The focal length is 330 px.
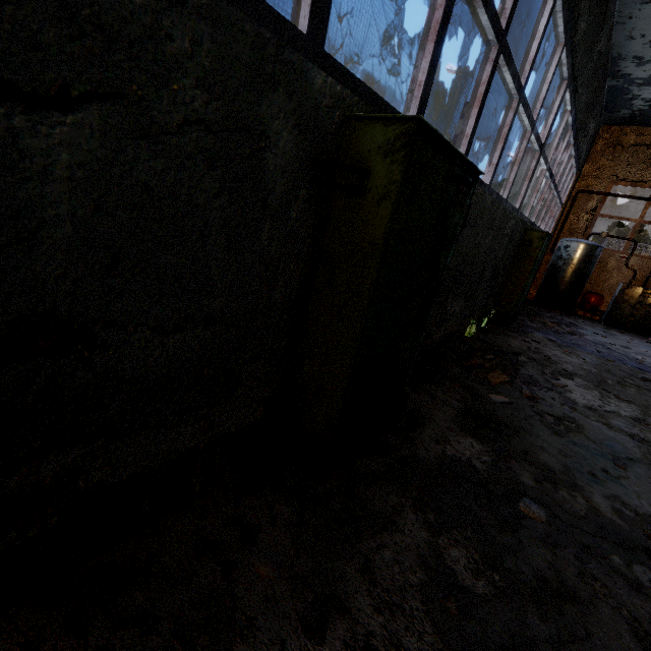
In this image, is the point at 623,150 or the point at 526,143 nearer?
the point at 526,143

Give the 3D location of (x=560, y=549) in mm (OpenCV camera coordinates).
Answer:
(1732, 1650, 2395)

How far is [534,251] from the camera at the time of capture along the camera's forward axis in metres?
7.94

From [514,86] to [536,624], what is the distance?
5.21 meters

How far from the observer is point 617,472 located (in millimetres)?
3467

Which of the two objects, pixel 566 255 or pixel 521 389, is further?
pixel 566 255

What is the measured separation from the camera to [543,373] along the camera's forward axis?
5852 millimetres

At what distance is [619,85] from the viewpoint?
9430 mm

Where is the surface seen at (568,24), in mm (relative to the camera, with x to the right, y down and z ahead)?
(3497, -4332, 4691)

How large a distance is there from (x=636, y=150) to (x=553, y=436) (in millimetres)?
14026

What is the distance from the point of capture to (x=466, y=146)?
3.54 metres

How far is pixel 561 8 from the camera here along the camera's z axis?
4.24 metres

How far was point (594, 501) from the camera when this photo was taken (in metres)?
2.96

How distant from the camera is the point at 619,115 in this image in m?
11.2

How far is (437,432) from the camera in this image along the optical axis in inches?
136

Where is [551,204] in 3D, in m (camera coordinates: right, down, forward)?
(7.35, -3.91, 10.57)

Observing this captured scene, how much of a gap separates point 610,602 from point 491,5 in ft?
15.3

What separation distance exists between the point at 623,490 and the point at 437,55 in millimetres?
4283

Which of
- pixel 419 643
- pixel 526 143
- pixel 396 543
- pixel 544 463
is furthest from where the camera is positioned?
pixel 526 143

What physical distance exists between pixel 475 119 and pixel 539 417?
369cm

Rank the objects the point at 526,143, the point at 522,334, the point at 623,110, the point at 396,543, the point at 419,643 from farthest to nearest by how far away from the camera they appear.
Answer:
the point at 623,110, the point at 522,334, the point at 526,143, the point at 396,543, the point at 419,643

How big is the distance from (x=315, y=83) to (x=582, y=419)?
17.0ft

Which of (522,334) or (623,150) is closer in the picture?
(522,334)
